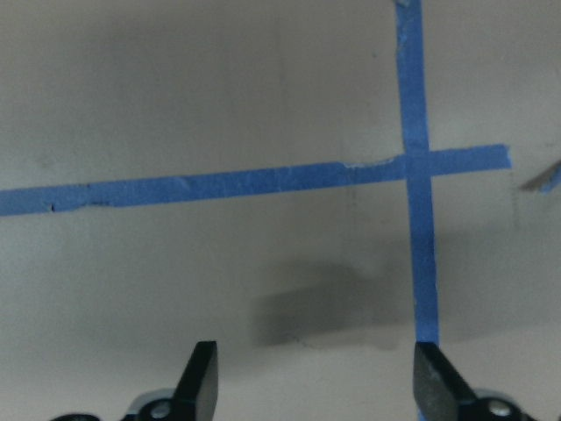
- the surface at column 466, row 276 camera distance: 6.9 inches
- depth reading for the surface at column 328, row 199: 6.6 inches
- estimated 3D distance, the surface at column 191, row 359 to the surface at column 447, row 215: 4.6 inches
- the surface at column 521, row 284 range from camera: 7.0 inches
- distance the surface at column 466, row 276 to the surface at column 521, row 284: 1.0 inches
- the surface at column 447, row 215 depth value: 6.7 inches
